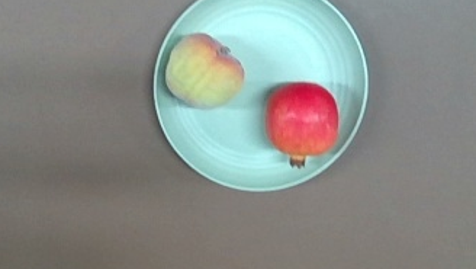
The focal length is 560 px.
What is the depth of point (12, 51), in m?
0.641
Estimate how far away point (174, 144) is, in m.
0.623
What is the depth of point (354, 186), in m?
0.633
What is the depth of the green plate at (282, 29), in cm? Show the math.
Physical size ~ 22.7 cm
Edge pixels: (154, 85), (367, 85)
Apparent size = 367 - 154 = 213 px
Distance = focal length * physical size / apparent size = 560 * 22.7 / 213 = 59.7 cm
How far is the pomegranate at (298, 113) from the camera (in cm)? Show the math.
Physical size ~ 7.8 cm
Edge pixels: (281, 86), (323, 152)
Apparent size = sqrt((323 - 281)**2 + (152 - 86)**2) = 78 px
Distance = focal length * physical size / apparent size = 560 * 7.8 / 78 = 56.0 cm
